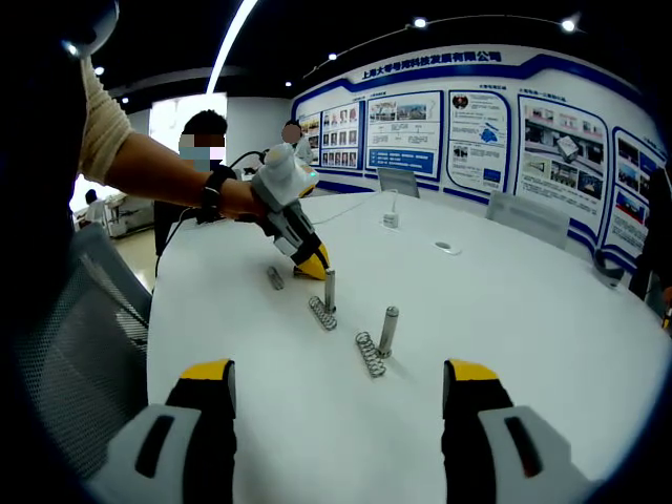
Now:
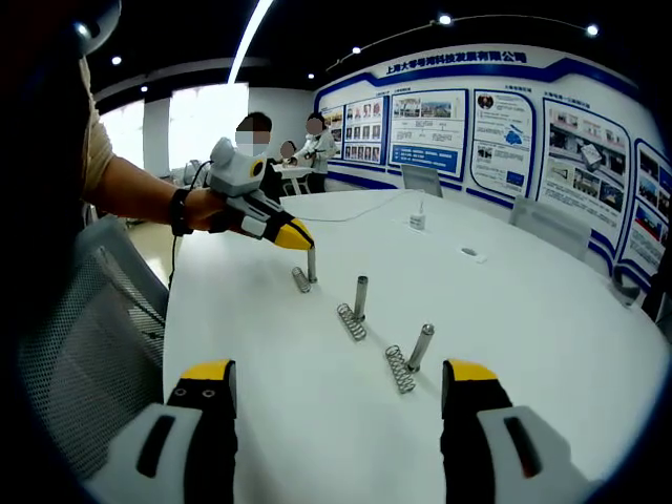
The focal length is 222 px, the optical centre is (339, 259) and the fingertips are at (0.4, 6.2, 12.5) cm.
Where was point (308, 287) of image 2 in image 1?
[282, 285]
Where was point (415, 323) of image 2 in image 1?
[383, 309]
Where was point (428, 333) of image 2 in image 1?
[393, 315]
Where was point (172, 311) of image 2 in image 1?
[156, 312]
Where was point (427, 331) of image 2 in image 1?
[392, 313]
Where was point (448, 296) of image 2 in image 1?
[421, 287]
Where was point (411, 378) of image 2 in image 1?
[381, 362]
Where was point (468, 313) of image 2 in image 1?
[442, 301]
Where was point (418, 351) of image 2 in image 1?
[386, 334]
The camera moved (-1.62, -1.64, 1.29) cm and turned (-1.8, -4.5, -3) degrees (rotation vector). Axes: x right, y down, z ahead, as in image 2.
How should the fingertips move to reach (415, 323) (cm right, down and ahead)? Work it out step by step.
In image 1: (383, 309)
Lens distortion: too large to triangulate
Depth ≈ 25.4 cm
Right of the camera ≈ 9.3 cm
Down from the camera ≈ 7.9 cm
From the fingertips = (right, down, depth) - fingertips = (9.3, 7.9, 25.4) - (0.4, 6.2, 12.5) = (8.9, 1.7, 12.9) cm
Is that point where the fingertips would close? no
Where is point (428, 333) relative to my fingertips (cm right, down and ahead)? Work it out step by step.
In image 1: (393, 315)
Lens distortion: too large to triangulate
Depth ≈ 16.8 cm
Right of the camera ≈ 7.5 cm
Down from the camera ≈ 6.1 cm
From the fingertips = (right, down, depth) - fingertips = (7.5, 6.1, 16.8) - (0.4, 6.2, 12.5) = (7.1, -0.1, 4.3) cm
Is that point where the fingertips would close? no
